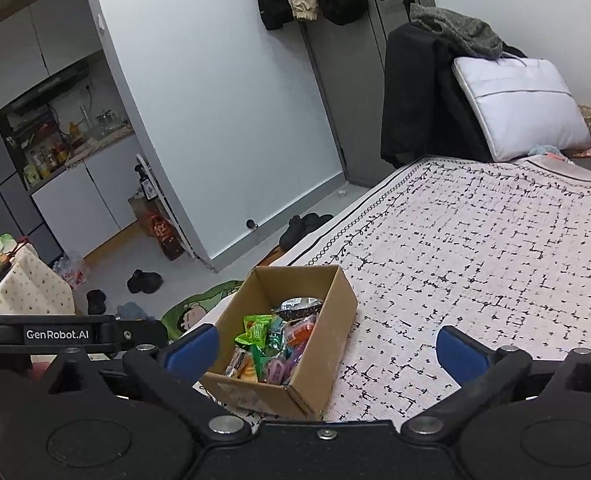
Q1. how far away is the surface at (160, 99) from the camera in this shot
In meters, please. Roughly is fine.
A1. About 1.26m

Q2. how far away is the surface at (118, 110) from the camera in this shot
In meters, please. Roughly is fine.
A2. About 2.39m

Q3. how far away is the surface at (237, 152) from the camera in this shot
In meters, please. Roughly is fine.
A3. About 1.54m

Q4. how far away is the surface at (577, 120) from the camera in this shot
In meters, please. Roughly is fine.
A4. About 0.64m

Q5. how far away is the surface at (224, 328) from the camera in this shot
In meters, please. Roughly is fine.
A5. About 0.46m

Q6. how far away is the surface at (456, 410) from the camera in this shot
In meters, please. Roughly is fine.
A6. About 0.06m

